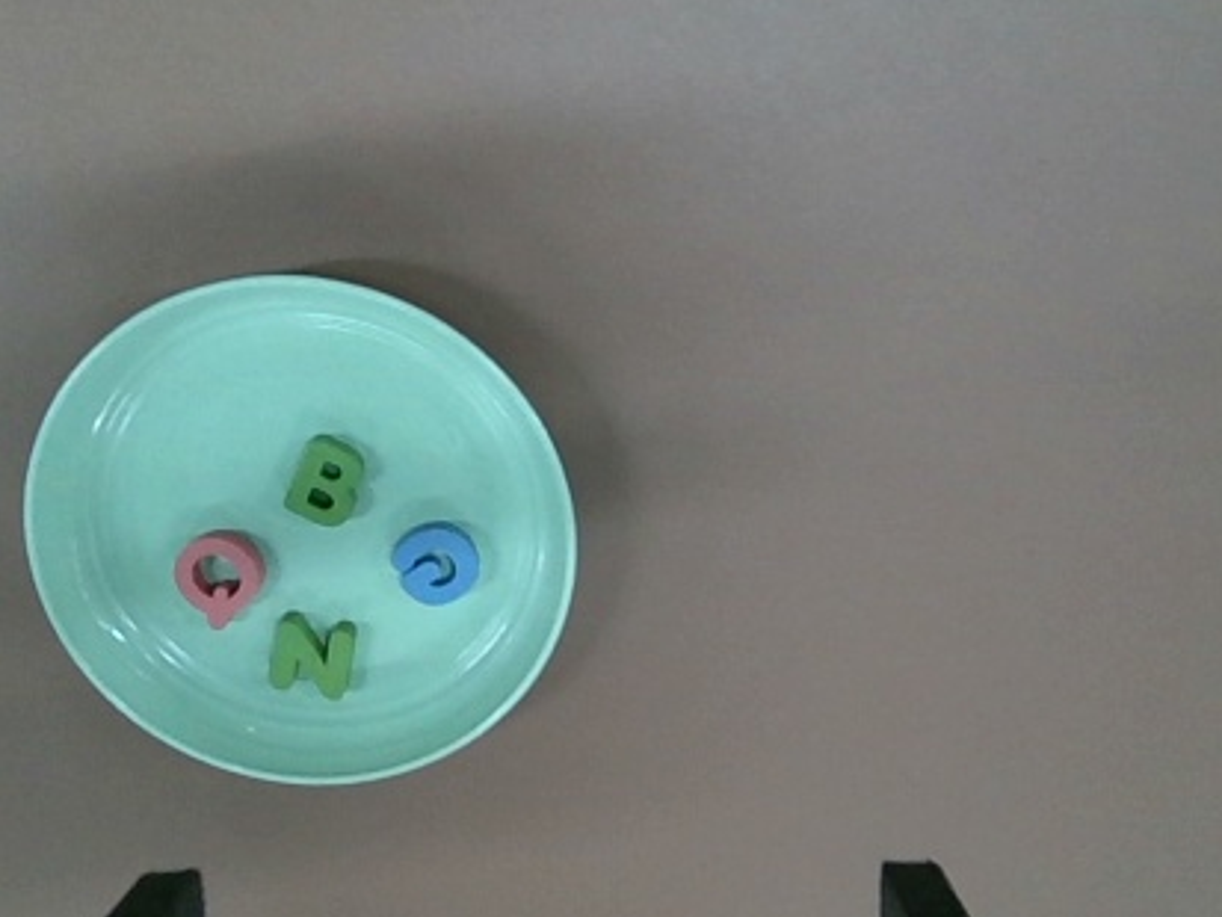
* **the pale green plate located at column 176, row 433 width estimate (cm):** 20
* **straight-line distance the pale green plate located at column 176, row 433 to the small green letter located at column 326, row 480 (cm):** 6
